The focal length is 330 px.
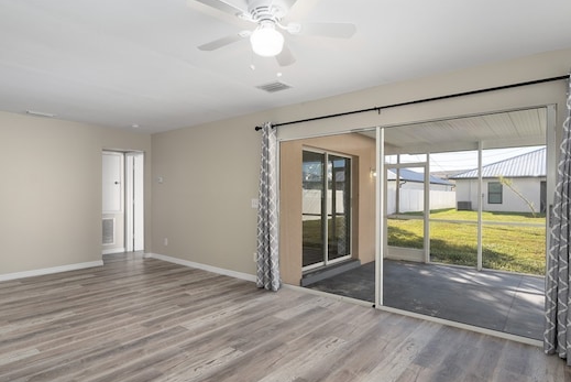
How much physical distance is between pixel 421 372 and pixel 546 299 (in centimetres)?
122

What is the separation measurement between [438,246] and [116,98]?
5.42 metres

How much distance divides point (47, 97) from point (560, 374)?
230 inches

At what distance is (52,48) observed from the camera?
2894mm

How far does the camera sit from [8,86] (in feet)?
12.8

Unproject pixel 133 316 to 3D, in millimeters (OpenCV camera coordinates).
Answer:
(-1570, 1311, 3560)

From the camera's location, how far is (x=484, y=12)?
2.14 metres

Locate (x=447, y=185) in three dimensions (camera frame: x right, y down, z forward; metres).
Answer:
(2.74, -0.09, 5.44)

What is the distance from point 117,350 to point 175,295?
1.48 metres

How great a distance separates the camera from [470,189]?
5.24 metres

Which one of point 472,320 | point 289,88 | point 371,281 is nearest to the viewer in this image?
point 472,320

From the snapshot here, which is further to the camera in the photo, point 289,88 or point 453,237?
point 453,237

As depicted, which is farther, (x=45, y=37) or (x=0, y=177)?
(x=0, y=177)

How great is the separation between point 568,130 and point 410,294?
247cm

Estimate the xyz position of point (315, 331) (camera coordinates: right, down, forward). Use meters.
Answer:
(0.29, 1.32, 3.08)

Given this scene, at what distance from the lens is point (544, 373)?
7.33ft

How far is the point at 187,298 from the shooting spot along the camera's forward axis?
4.13 metres

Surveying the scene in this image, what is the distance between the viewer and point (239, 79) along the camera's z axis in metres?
3.57

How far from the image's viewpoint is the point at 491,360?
96.1 inches

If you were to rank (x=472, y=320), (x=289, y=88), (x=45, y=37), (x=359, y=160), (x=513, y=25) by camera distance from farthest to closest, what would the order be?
(x=359, y=160) > (x=289, y=88) > (x=472, y=320) > (x=45, y=37) > (x=513, y=25)

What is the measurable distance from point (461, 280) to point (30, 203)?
660 cm

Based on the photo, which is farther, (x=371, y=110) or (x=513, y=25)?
(x=371, y=110)

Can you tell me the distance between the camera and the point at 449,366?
238cm
